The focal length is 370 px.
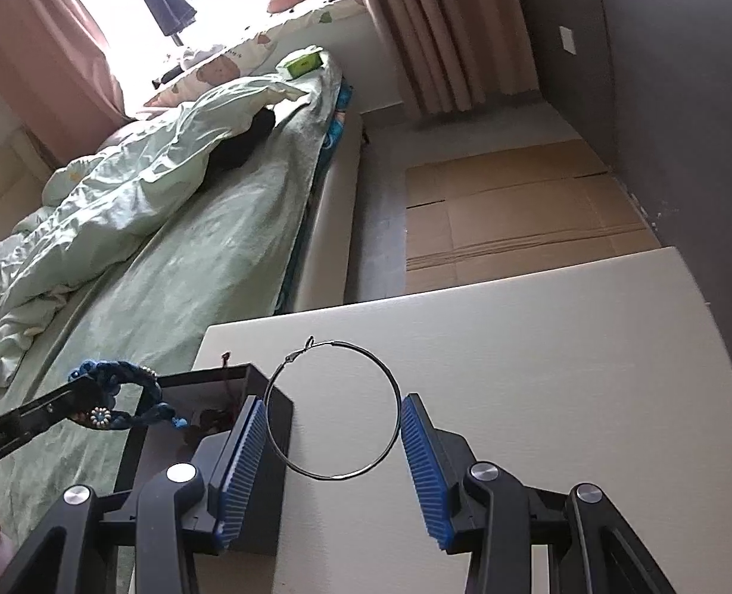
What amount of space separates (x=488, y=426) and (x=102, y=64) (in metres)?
2.068

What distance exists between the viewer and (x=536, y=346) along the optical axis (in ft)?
0.744

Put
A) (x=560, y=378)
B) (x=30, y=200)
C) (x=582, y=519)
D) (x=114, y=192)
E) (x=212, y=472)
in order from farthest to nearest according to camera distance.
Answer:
(x=30, y=200)
(x=114, y=192)
(x=560, y=378)
(x=212, y=472)
(x=582, y=519)

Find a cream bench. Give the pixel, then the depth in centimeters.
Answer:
(538,436), 18.9 centimeters

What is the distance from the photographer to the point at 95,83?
3.961 ft

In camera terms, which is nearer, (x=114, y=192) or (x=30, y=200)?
(x=114, y=192)

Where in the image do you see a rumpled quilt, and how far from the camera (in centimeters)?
[133, 197], 60.9 centimeters

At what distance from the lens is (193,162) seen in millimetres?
610

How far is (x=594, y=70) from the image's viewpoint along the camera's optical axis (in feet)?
2.524

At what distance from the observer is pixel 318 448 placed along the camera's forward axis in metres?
0.234

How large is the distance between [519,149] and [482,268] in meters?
0.586

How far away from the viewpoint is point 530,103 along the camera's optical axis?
1349mm

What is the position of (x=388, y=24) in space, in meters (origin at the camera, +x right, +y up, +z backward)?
(0.114, 1.063, -1.137)

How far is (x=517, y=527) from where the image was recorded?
0.058 metres

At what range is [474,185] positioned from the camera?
3.629 feet

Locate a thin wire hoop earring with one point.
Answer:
(392, 381)

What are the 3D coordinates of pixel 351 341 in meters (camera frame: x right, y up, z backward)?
(-0.011, -0.035, -0.286)

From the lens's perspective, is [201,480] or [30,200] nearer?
[201,480]

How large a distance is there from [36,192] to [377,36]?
2.228 m

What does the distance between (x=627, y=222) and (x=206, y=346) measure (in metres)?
1.014
